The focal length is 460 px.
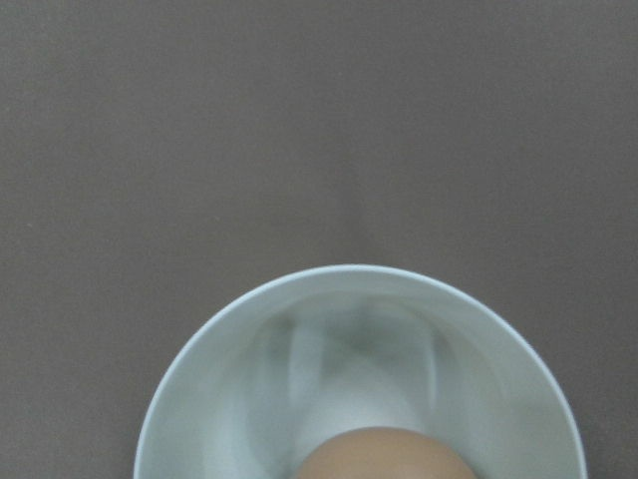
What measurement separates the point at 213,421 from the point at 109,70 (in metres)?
0.136

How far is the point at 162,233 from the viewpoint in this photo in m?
0.174

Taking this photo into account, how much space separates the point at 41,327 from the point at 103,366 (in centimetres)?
2.8

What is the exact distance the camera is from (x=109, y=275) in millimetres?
173

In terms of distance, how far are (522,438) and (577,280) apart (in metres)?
0.065

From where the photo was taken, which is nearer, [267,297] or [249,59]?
[267,297]

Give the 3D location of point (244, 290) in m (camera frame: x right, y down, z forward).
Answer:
(-0.028, 0.018, 0.172)

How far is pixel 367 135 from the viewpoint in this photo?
0.573 ft

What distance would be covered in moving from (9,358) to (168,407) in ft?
0.263

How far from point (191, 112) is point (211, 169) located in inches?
0.91

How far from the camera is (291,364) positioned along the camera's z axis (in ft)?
0.546

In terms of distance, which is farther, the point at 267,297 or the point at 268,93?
the point at 268,93

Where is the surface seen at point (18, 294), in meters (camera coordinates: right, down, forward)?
(-0.113, 0.020, 0.173)

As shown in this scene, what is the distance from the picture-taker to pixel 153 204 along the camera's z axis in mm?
174

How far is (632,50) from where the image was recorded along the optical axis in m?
0.176

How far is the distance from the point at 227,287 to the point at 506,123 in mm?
122

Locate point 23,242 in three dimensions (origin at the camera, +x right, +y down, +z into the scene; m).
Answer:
(-0.112, 0.000, 0.174)

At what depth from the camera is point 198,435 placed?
0.497 ft

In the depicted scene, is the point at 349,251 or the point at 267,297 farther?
the point at 349,251

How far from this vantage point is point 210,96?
6.94 inches

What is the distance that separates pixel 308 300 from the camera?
161 mm
